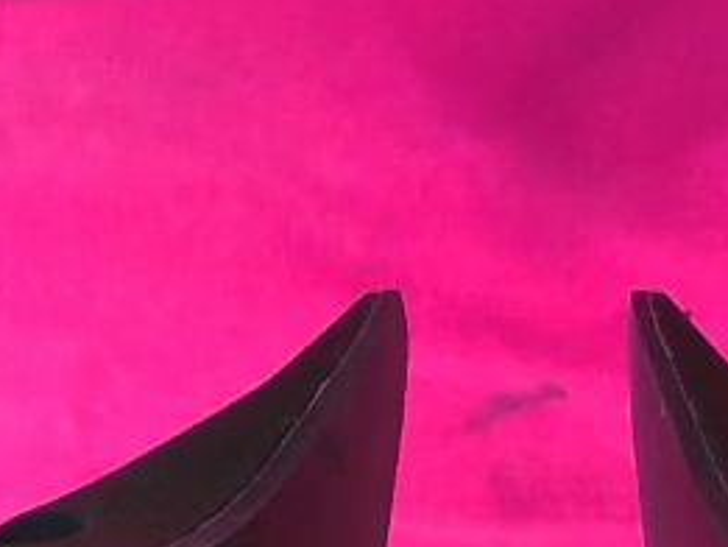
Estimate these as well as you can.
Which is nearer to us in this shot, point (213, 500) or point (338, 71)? point (213, 500)
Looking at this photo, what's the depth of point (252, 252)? approximately 195 millimetres
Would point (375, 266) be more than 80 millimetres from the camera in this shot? yes
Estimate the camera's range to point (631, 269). approximately 184 millimetres
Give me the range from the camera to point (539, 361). approximately 199 millimetres
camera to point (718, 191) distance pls approximately 172 millimetres
